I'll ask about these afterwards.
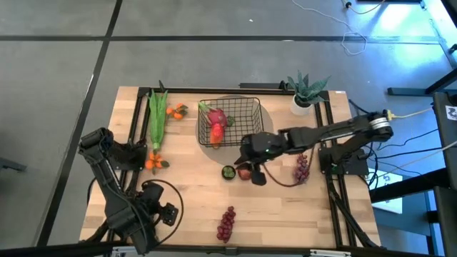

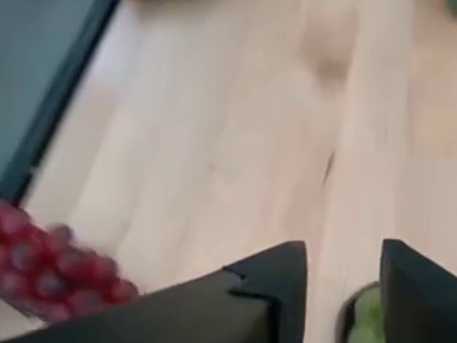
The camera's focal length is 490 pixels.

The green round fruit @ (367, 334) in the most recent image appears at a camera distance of 9.2 in.
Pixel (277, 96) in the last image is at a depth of 15.7 in.
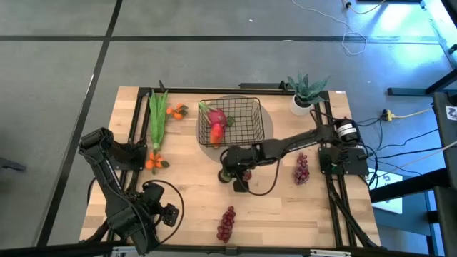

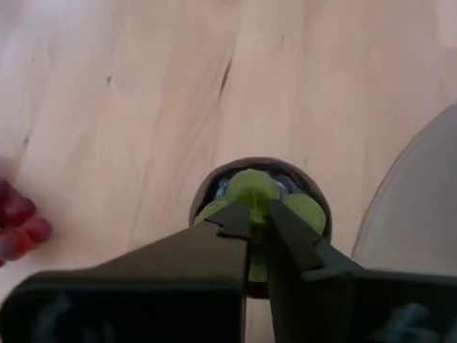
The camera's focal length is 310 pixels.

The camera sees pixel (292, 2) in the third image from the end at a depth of 18.0 in.
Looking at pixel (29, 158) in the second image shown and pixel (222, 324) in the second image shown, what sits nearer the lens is pixel (222, 324) in the second image shown.
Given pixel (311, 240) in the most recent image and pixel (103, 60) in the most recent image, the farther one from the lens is pixel (103, 60) in the most recent image.
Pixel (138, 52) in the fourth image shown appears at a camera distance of 9.4 in.
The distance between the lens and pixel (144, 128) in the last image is 8.6 in.
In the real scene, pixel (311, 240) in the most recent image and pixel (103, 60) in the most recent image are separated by 9.0 in, point to point.
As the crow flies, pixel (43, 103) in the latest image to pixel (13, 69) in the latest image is 1.9 in.
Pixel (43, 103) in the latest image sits 9.1 in from the camera.
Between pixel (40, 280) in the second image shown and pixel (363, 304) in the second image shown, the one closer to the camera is pixel (363, 304) in the second image shown.
